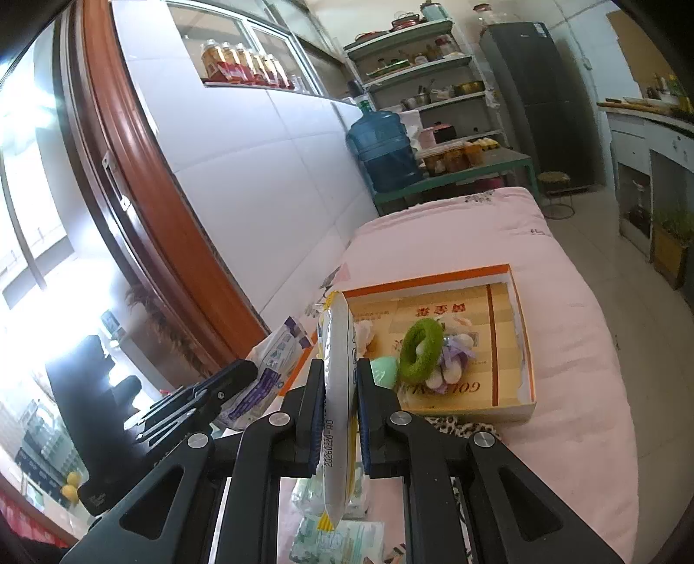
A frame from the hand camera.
1. Of the spot at 244,202 and the spot at 435,132, which lies nearer to the camera? Reply in plain English.
Closer: the spot at 244,202
2. What is the true 3D distance from the spot at 311,503 to the spot at 311,288? Reply in plain English.
~0.497 meters
3. Measure the spot at 342,93 to the spot at 138,333, straight line. Reply in plain English.
Looks like 2.179 meters.
4. I'd like to know which is nearer the camera: the spot at 311,288 or the spot at 551,218. Reply in plain English.
Pretty sure it's the spot at 311,288.
5. Say how far the spot at 435,132 is from the spot at 551,218. Reply in plain English.
Just about 1.093 meters.
6. Please tell me whether the spot at 138,333 or the spot at 311,503 is farther from the camera. Reply in plain English.
The spot at 138,333 is further.
7. How far does the camera sit from the spot at 342,93? Reply in plain English.
The depth is 1.727 meters.
